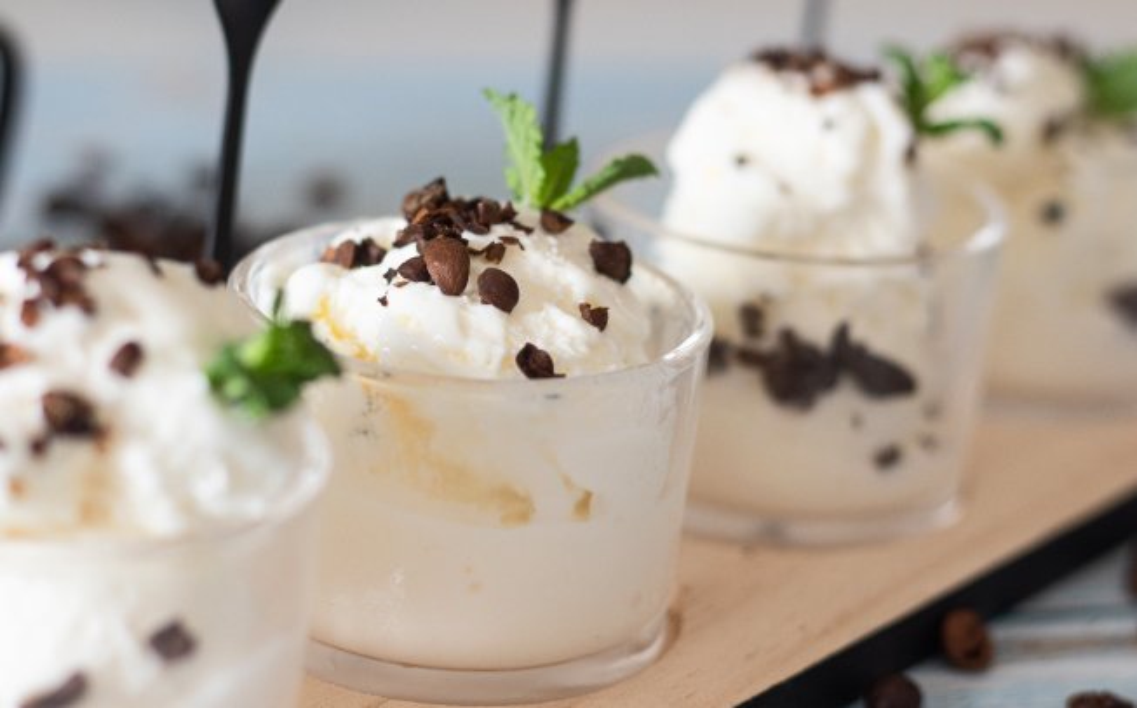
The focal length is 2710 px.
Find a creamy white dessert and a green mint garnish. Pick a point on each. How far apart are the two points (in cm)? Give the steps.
Creamy white dessert: at (491, 442), depth ≈ 38.5 cm
Green mint garnish: at (552, 162), depth ≈ 43.6 cm
Offset in the image plane ≈ 4.4 cm
Depth offset = 43.6 − 38.5 = 5.1 cm
Straight-line distance = √(offset in the image plane² + depth offset²) = √(4.4² + 5.1²) = 6.7 cm
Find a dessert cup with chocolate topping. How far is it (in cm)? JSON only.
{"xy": [819, 303], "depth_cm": 46.3}
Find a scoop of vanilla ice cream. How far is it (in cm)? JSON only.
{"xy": [465, 317], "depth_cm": 39.5}
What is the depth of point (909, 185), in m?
0.476
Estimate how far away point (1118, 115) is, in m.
0.553
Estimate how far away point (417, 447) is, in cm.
38.6
